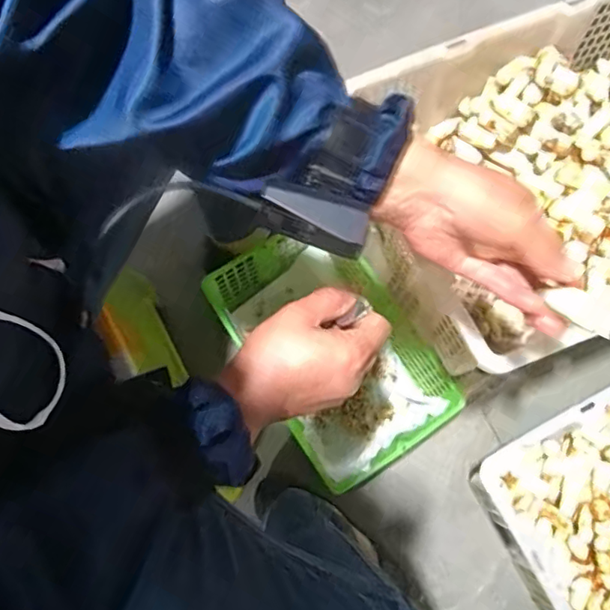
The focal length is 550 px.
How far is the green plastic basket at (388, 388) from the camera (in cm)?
80.0
